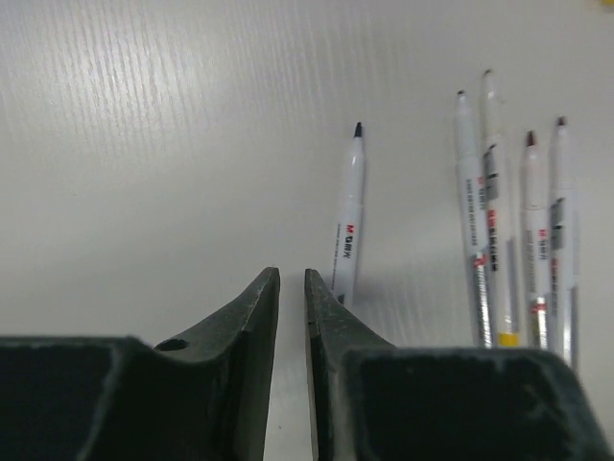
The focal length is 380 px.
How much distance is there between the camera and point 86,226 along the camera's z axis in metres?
0.166

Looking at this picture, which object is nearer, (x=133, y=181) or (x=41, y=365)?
(x=41, y=365)

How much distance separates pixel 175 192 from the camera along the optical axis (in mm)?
167

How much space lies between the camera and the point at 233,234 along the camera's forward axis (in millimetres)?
171

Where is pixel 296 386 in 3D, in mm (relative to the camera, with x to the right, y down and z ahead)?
(-4, 75, 183)

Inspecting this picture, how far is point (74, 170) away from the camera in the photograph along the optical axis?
163 mm

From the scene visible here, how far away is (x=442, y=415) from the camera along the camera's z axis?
0.034 metres

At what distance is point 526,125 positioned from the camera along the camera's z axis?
0.173 metres

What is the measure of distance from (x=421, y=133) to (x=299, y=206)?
6.5cm

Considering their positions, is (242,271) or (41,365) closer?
(41,365)

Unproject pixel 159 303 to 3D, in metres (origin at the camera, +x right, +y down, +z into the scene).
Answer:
(-0.067, 0.032, 0.173)

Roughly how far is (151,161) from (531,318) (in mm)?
194

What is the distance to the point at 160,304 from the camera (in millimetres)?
173

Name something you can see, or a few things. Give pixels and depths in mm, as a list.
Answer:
- worktop (145, 144): 163 mm

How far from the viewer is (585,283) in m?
0.187

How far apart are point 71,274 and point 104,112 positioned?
73 millimetres

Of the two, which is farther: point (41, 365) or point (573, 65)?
point (573, 65)

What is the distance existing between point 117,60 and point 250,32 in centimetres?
5.8
